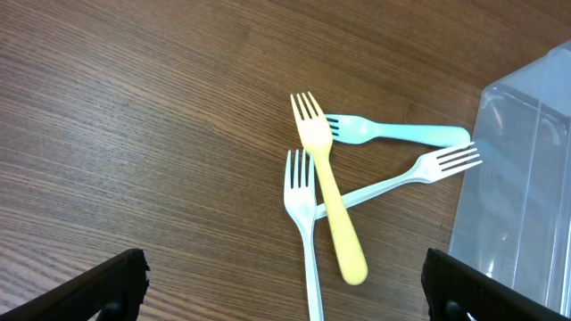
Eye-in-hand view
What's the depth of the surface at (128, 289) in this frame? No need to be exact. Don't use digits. Eight centimetres.
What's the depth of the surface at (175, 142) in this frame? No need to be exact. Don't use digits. Twenty-two centimetres.
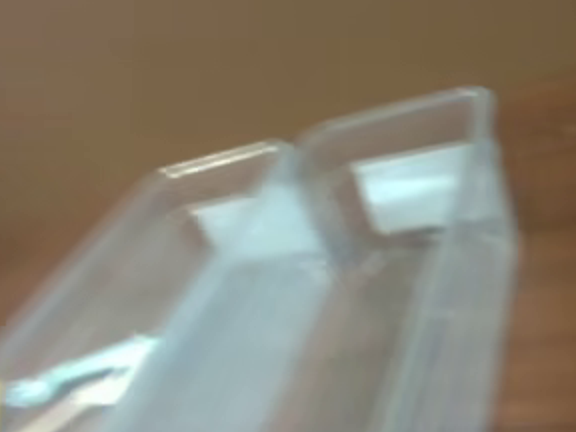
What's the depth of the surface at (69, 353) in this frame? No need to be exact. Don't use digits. Forty-five centimetres.
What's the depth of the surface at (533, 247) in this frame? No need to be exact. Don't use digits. Thirty-nine centimetres.
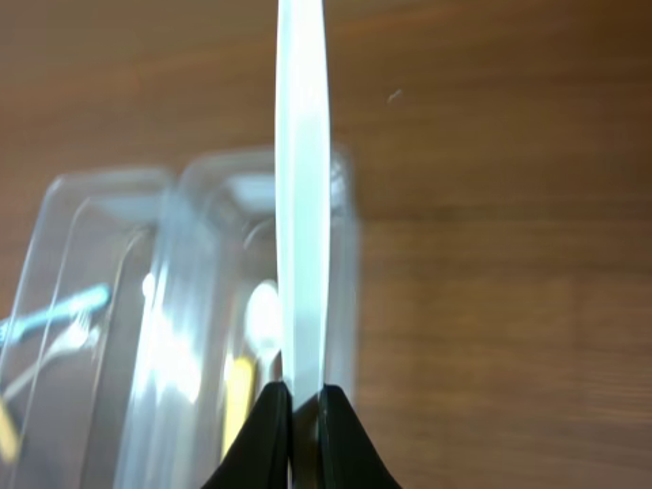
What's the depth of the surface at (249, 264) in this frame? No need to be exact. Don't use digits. Forty centimetres.
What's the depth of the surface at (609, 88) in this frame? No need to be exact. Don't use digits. Thirty-seven centimetres.
